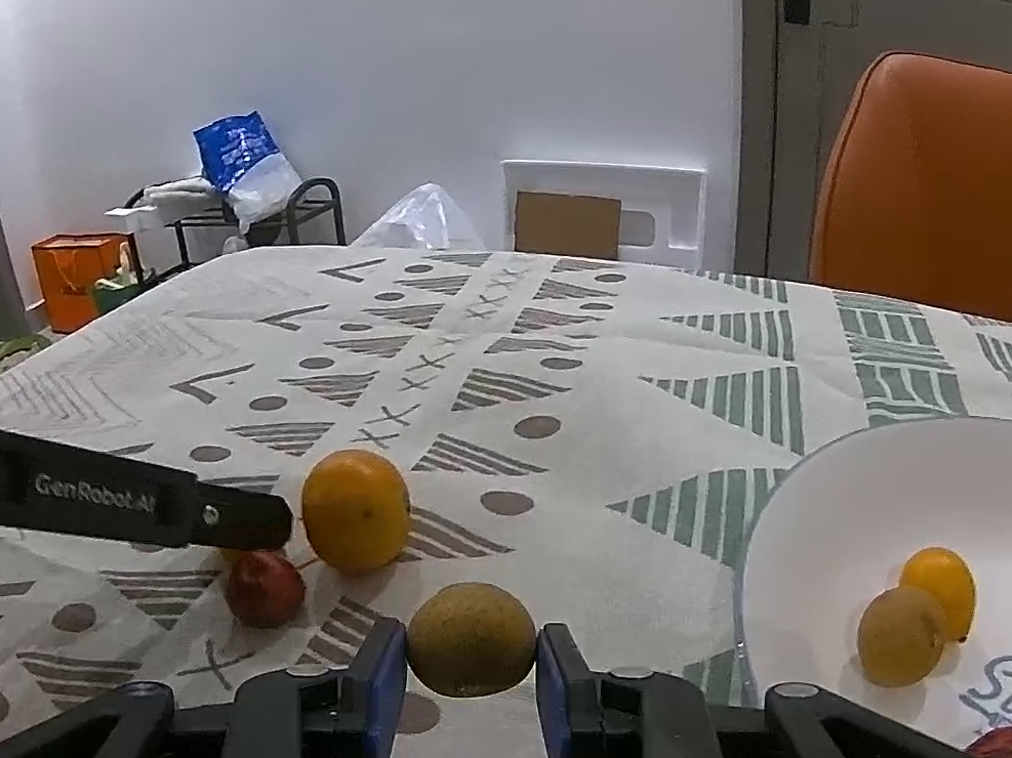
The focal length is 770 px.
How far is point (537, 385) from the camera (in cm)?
33.2
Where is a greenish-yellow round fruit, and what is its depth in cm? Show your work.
Position in the image: (474, 631)
Opposite edges: (471, 583), (471, 697)
Span in the image = 697 - 583 = 114 px
Physical span: about 2.1 cm
Distance = focal length * physical span / span in the image = 770 * 2.1 / 114 = 14.2 cm
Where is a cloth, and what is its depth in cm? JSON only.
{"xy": [588, 428], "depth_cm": 30.5}
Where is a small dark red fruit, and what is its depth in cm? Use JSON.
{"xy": [1009, 747], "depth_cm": 14.0}
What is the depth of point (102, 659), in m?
0.220
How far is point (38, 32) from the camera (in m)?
1.963
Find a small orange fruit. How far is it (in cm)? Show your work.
Position in the image: (354, 497)
Opposite edges: (355, 450), (355, 574)
Span in the image = 574 - 450 = 124 px
Physical span: about 4.0 cm
Distance = focal length * physical span / span in the image = 770 * 4.0 / 124 = 24.8 cm
